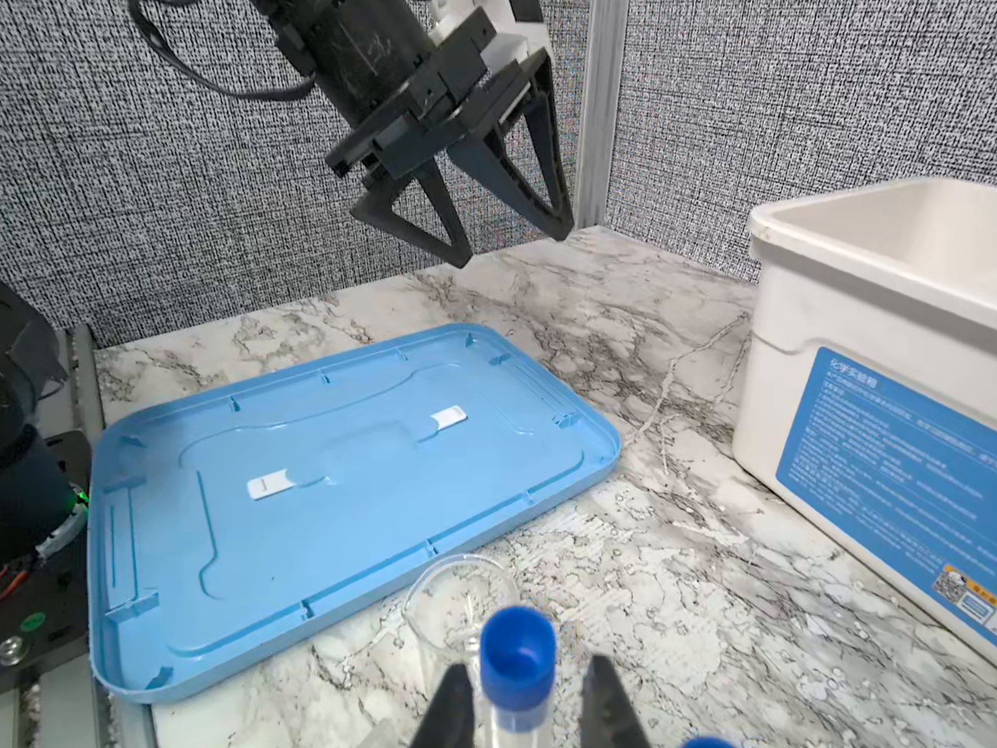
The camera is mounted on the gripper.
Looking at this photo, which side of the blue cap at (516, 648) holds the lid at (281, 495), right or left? left
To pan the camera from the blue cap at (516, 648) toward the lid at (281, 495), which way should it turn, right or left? left
